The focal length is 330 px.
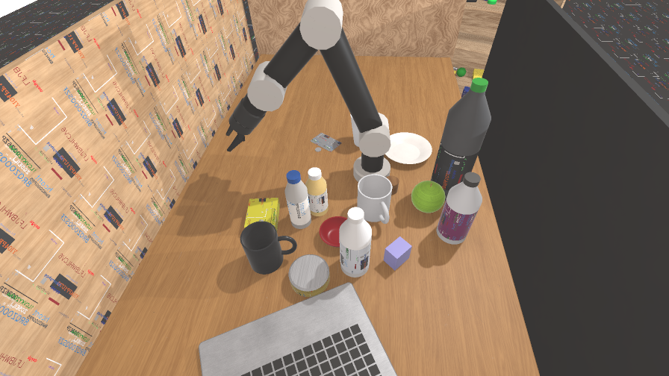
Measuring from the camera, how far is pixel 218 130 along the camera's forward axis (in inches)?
42.53

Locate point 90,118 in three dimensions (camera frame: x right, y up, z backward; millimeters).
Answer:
(-477, 135, -640)

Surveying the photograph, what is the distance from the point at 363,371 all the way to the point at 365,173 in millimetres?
470

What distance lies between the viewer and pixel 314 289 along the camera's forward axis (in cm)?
65.5

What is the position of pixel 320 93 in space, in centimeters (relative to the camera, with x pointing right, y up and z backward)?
(-5.1, 35.1, -121.7)

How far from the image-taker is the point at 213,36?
43.62 inches

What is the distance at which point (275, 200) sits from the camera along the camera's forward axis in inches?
32.46

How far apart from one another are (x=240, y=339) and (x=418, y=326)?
339 millimetres

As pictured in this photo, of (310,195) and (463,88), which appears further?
(463,88)

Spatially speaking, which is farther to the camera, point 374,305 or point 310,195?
point 310,195

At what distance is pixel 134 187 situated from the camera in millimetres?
772

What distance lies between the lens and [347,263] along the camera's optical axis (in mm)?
671

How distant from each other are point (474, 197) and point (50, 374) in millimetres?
852

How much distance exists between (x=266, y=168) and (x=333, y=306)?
46.1 centimetres

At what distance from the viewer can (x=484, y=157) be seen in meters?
1.35

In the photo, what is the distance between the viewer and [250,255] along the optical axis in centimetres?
66.6

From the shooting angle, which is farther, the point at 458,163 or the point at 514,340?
the point at 458,163

